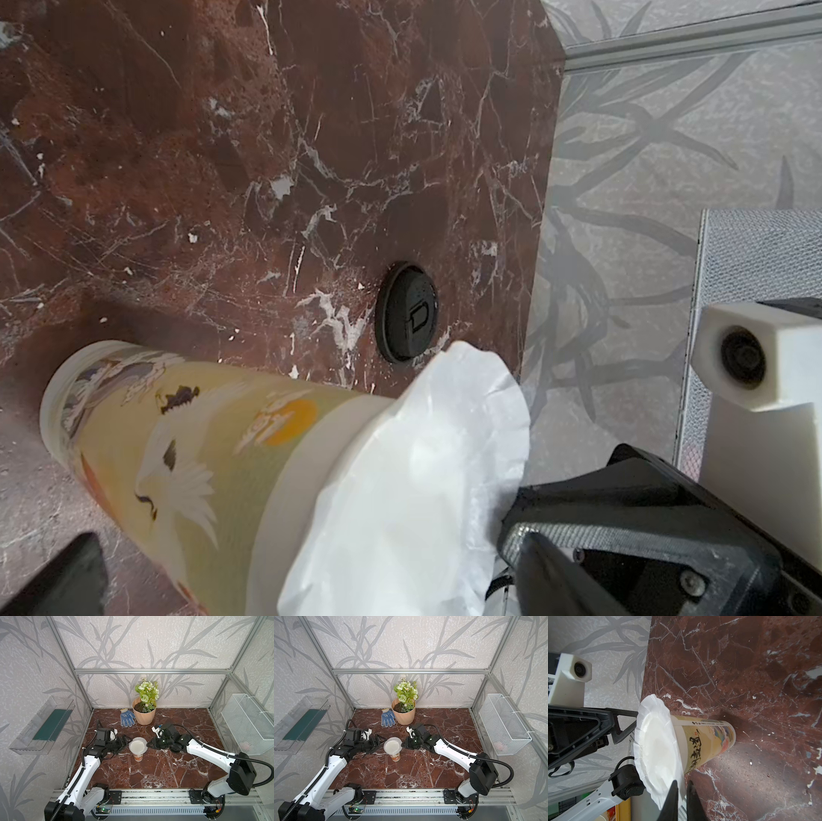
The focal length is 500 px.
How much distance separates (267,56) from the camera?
295 millimetres

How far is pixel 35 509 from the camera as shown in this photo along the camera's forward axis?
207mm

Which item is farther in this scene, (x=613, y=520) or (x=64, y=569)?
(x=613, y=520)

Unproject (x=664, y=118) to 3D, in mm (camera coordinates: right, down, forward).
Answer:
(371, -273, 835)

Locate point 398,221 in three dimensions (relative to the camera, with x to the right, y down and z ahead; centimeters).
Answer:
(-1.5, -7.4, 45.6)

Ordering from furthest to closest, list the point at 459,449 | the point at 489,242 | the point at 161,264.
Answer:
1. the point at 489,242
2. the point at 161,264
3. the point at 459,449

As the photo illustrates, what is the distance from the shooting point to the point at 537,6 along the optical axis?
2.297 feet

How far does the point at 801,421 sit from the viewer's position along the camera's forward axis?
20.4 centimetres

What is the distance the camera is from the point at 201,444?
145mm

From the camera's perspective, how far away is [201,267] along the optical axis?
0.271 meters

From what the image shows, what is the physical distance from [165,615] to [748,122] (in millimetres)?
885

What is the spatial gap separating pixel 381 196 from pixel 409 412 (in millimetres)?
312

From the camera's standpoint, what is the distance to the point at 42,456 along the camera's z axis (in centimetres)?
20.6

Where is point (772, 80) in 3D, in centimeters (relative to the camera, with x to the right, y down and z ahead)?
(47.9, -29.5, 78.1)

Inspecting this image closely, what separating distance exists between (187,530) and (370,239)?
308mm

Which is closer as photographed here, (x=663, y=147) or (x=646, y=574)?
(x=646, y=574)

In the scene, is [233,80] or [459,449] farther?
[233,80]

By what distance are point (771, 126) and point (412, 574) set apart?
84.8cm

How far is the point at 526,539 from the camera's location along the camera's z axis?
10.3 centimetres

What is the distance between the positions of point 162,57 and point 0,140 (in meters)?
0.091

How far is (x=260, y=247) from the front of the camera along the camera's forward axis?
0.310 metres

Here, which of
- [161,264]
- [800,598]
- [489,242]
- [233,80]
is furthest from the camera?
[489,242]

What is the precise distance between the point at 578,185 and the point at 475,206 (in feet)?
1.166
